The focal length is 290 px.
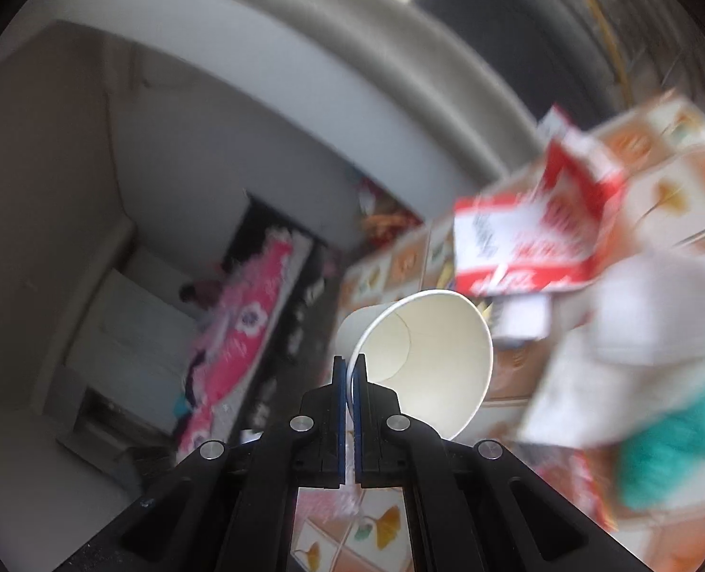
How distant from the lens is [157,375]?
3113 millimetres

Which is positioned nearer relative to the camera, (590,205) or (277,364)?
(590,205)

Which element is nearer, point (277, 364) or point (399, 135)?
point (399, 135)

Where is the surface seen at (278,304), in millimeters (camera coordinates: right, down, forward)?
(-504, 127, 1947)

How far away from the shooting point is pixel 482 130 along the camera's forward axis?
0.641 meters

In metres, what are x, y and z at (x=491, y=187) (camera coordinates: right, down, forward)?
(0.203, -0.145, 0.377)

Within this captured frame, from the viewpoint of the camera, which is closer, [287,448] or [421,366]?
[287,448]

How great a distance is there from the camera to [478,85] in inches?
21.49

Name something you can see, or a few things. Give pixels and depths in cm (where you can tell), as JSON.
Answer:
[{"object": "white paper cup", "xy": [433, 348], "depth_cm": 16.4}, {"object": "teal bag", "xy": [673, 448]}, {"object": "pink bed", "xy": [246, 324], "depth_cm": 186.7}]

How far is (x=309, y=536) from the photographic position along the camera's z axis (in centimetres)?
28.0

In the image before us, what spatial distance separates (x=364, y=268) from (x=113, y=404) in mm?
4182

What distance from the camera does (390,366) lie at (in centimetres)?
17.9

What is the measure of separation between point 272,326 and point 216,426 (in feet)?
2.615

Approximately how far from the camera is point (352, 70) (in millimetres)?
622

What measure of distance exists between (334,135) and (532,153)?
59.3cm

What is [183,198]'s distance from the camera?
2.307 metres

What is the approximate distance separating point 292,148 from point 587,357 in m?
1.766

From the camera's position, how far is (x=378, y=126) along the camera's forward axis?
0.767m
